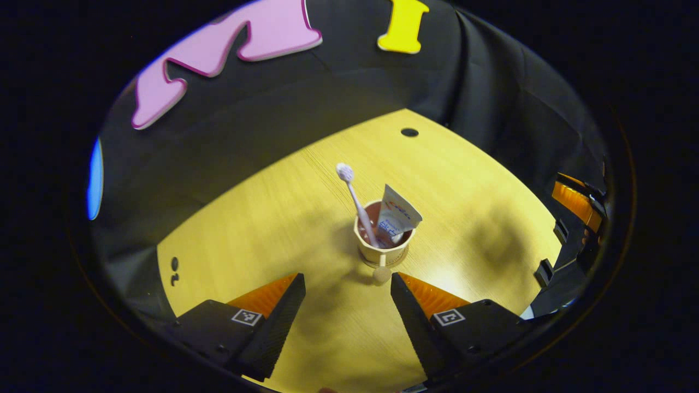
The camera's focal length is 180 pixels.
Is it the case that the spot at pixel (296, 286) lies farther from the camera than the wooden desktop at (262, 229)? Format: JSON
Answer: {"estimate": false}
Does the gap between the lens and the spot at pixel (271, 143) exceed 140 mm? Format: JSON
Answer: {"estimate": true}
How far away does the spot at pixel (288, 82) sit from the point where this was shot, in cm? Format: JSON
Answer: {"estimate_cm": 24.4}
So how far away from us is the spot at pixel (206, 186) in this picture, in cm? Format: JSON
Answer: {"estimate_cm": 32.6}
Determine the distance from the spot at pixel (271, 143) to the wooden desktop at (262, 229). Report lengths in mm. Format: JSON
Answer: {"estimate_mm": 224}
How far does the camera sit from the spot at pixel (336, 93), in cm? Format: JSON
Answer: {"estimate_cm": 32.9}
